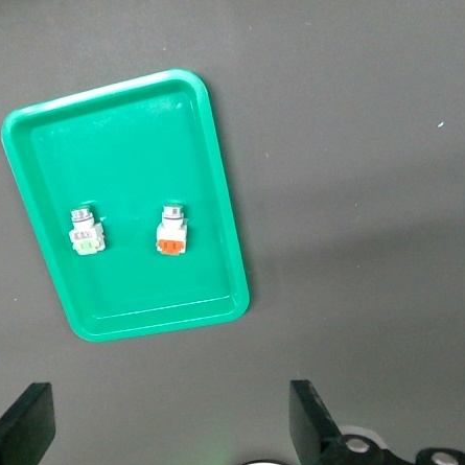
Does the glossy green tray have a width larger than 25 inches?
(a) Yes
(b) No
b
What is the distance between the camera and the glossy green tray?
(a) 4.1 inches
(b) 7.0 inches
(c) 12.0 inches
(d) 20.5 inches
d
